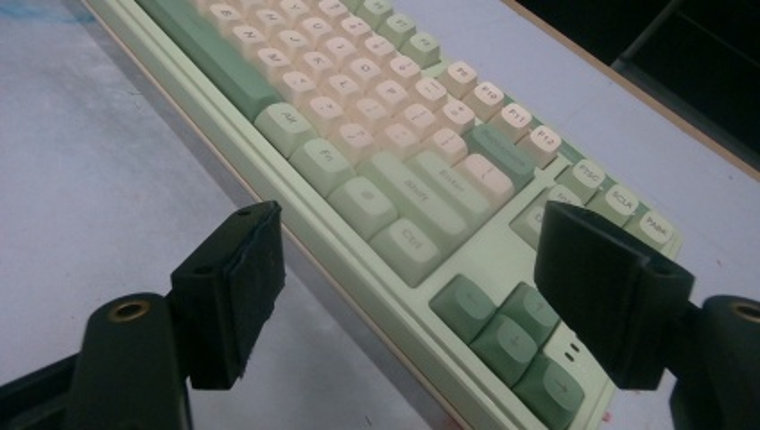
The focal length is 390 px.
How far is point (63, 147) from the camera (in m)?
0.15
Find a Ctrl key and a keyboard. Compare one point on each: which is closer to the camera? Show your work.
Ctrl key: pixel (404, 246), depth ≈ 13.7 cm
Keyboard: pixel (413, 167), depth ≈ 16.6 cm
Comparison: 13.7 < 16.6
Closer to the camera: Ctrl key
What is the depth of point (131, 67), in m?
0.19
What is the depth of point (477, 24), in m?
0.36
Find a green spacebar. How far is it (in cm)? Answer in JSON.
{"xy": [233, 76], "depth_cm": 16.4}
